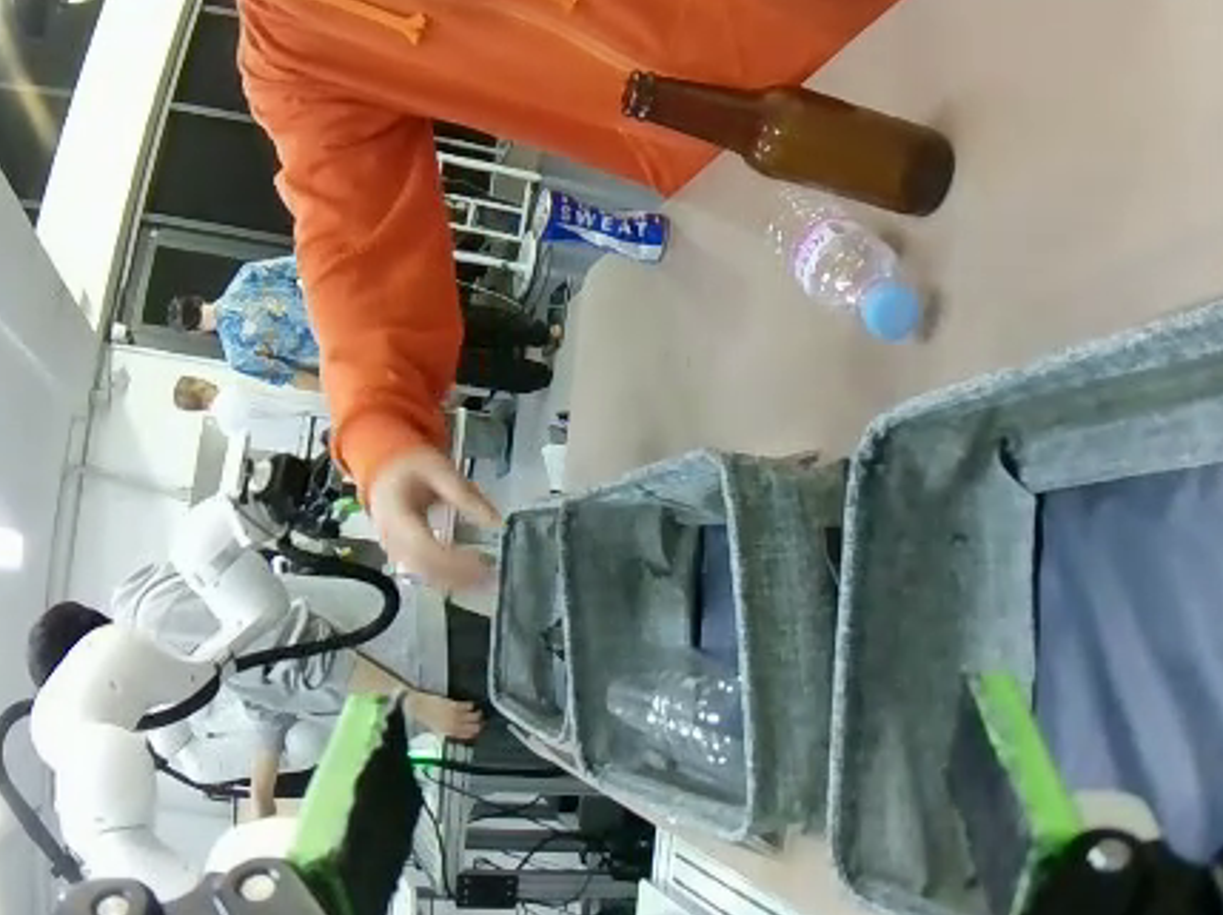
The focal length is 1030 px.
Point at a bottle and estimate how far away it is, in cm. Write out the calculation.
Pixel: (816, 141)
Edges: (628, 90), (950, 177)
Size in the image = sqrt((950 - 628)^2 + (177 - 90)^2) = 334 px
True size: about 19.1 cm
Depth = focal length * true size / size in the image = 1030 * 19.1 / 334 = 58.9 cm
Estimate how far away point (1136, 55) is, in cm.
43.5
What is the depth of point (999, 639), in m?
0.464
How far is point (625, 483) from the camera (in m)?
0.681
